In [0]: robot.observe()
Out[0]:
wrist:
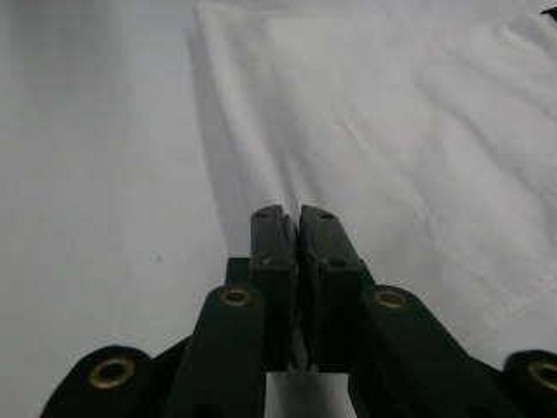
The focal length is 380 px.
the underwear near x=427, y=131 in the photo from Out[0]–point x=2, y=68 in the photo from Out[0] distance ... 0.19 meters
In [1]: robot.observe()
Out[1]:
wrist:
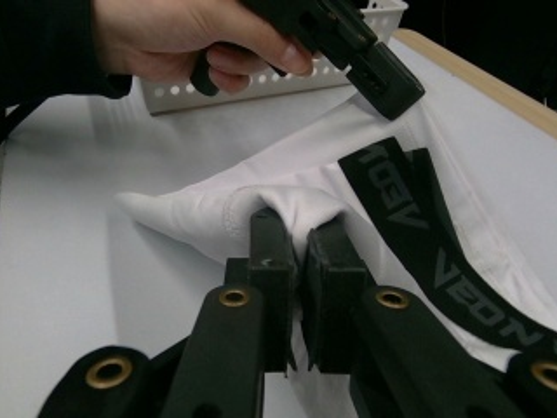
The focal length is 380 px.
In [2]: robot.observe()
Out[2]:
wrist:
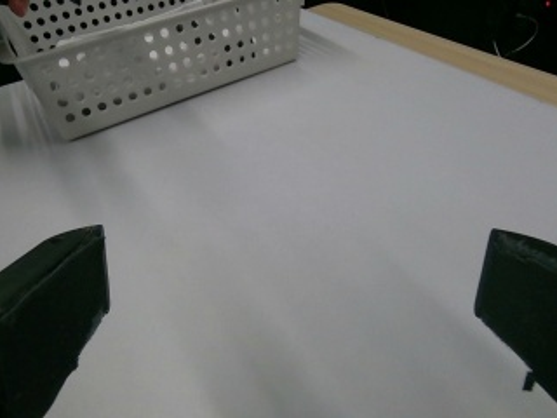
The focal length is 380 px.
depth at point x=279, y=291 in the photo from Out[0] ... 0.08 meters
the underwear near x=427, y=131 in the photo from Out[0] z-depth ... 0.16 meters
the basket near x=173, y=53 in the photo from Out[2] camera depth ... 0.35 meters
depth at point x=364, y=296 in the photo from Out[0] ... 0.07 meters
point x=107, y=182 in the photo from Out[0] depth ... 0.14 meters
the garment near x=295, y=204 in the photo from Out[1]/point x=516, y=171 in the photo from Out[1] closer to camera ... the garment near x=295, y=204 in the photo from Out[1]
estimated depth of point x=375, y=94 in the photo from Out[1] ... 0.22 meters
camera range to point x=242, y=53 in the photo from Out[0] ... 0.17 meters
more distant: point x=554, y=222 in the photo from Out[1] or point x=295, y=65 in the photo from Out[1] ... point x=554, y=222 in the photo from Out[1]
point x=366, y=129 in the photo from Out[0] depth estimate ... 0.15 meters
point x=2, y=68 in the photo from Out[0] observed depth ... 0.16 meters
